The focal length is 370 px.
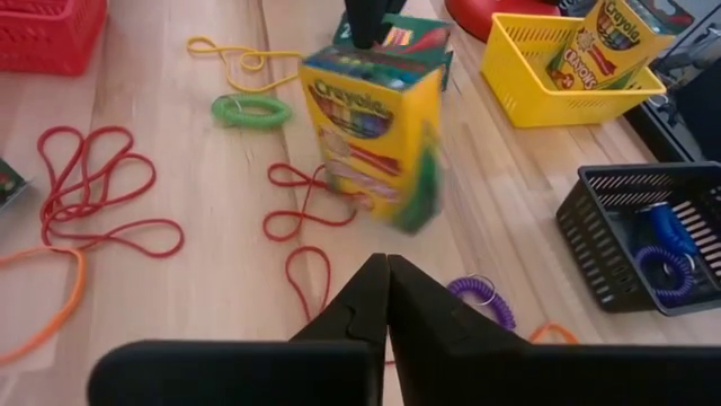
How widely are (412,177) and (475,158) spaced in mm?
146

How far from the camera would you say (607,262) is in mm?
257

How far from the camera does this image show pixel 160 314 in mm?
210

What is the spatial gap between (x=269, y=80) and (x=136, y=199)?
0.499 feet

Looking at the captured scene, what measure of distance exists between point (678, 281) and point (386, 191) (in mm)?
255

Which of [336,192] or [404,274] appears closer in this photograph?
[404,274]

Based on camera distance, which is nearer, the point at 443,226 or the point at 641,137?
the point at 443,226

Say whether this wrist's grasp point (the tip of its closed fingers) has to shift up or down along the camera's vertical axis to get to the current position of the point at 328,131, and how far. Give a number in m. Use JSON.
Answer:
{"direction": "up", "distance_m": 0.063}

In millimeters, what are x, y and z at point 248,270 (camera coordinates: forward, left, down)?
(234, 70, 41)

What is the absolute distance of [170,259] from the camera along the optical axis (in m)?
0.227

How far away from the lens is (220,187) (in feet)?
0.854

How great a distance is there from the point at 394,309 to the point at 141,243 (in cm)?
20.3

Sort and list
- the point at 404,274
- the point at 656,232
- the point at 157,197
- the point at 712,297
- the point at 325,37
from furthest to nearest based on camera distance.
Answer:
the point at 325,37
the point at 656,232
the point at 712,297
the point at 157,197
the point at 404,274

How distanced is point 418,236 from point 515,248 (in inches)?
3.21

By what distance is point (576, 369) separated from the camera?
0.034 m

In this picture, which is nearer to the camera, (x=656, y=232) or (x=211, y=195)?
(x=211, y=195)

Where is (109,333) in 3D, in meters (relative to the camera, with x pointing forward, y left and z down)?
(0.200, 0.137, 0.070)

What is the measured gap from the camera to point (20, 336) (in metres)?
0.190

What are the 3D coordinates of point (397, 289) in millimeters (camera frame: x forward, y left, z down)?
(84, -9, 19)

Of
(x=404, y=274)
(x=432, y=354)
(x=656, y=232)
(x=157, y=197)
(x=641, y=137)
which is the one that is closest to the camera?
(x=432, y=354)

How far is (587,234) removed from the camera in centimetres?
27.3

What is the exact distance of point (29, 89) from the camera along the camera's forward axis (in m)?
0.267

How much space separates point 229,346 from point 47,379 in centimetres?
22.1

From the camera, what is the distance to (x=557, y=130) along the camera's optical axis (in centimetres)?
37.6

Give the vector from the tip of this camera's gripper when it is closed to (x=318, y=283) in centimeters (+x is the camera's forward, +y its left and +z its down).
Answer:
(13.1, 3.7, 3.2)

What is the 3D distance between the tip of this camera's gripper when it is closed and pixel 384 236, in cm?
16.0

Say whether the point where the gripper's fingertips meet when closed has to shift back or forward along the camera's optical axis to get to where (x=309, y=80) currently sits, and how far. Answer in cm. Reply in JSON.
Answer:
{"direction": "forward", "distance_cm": 8.5}
